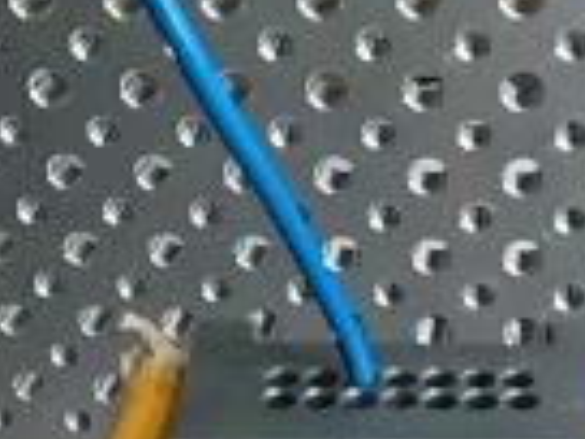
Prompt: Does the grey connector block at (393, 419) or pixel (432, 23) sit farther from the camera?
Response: pixel (432, 23)

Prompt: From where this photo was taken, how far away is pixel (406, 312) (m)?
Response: 0.291

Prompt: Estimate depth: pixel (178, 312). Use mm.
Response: 304

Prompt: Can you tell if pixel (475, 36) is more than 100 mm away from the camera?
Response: Yes

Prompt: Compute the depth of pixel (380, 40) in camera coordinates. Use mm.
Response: 263

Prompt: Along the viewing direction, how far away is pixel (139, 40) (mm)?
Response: 269

